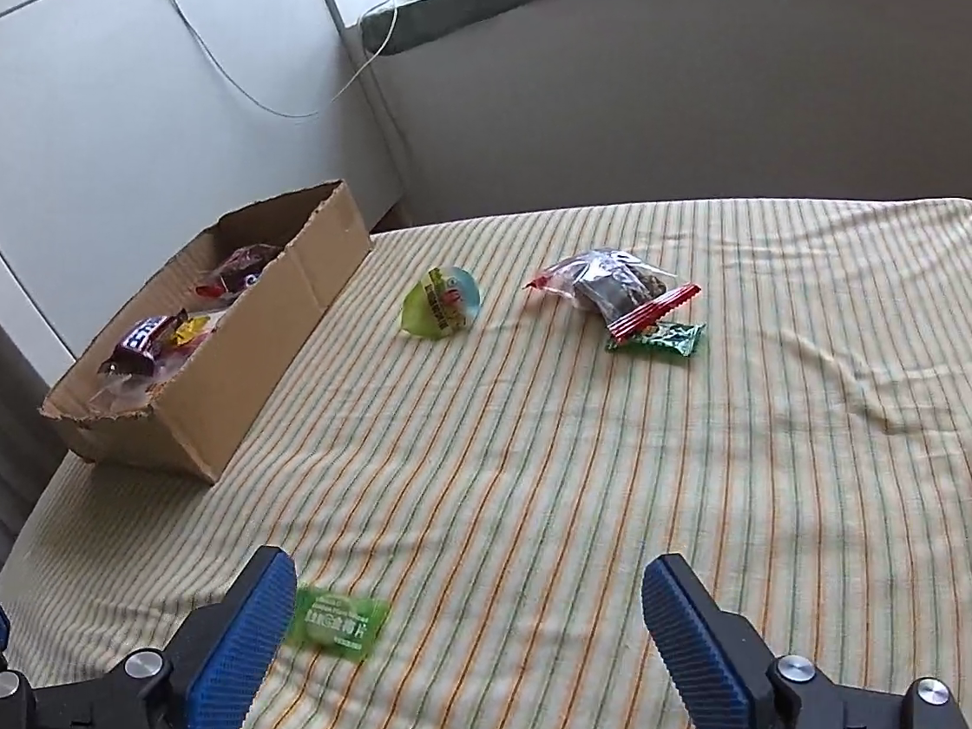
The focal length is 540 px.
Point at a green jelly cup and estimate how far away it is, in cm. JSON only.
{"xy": [443, 302], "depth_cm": 30.2}
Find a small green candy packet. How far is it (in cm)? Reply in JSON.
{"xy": [338, 620], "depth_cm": 18.8}
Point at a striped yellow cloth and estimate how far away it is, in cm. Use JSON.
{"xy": [636, 519], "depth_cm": 18.7}
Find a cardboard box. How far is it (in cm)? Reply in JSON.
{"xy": [254, 363], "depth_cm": 30.2}
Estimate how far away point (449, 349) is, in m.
0.296
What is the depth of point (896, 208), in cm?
25.9
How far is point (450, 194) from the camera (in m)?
0.855
